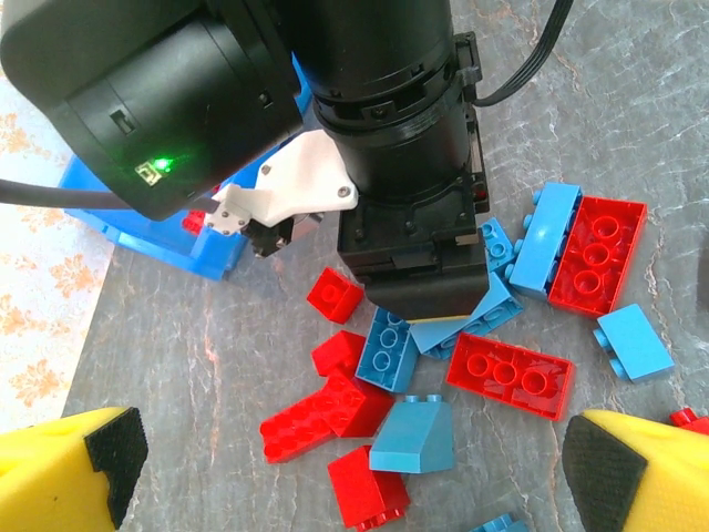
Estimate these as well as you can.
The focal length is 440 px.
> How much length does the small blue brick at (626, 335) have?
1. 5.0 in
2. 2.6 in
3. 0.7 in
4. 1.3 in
4
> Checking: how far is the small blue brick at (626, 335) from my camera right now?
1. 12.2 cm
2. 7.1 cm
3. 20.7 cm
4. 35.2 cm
3
